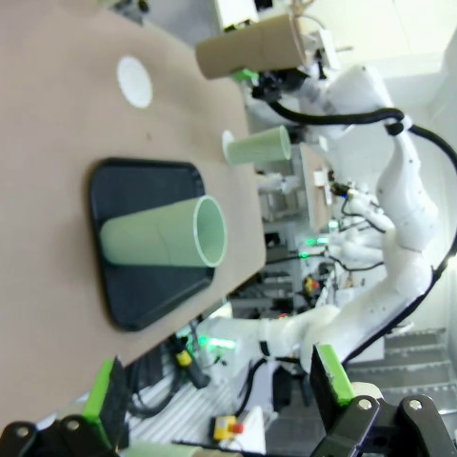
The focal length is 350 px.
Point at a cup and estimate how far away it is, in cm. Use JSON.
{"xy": [182, 233], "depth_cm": 39.0}
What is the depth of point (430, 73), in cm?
275.6
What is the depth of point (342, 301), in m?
2.370
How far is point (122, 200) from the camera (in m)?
0.524
